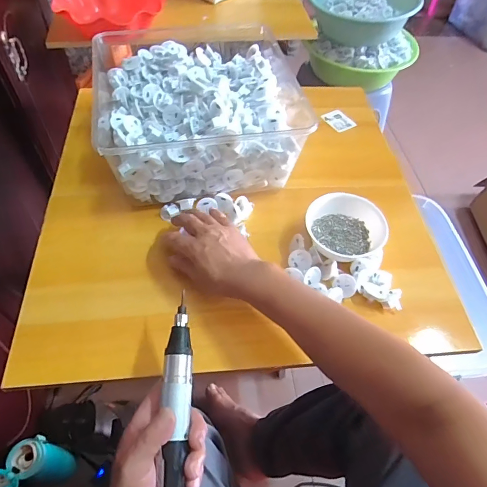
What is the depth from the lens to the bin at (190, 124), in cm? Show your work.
Edge pixels: (91, 120), (318, 120)
Actual span across the view ≈ 37.8 cm
Apparent span = 318 - 91 = 227 px
Focal length ≈ 380 px
Depth = focal length * actual span / apparent span = 380 * 37.8 / 227 = 63.3 cm
